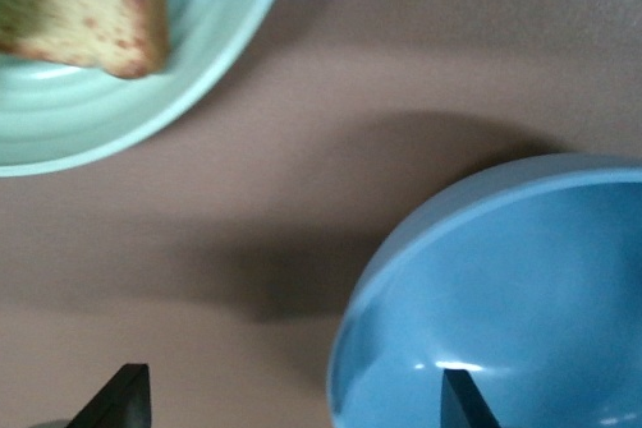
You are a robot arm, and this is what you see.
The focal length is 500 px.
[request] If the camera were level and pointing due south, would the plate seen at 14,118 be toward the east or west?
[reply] east
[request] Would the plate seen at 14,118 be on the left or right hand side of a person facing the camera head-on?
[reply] right
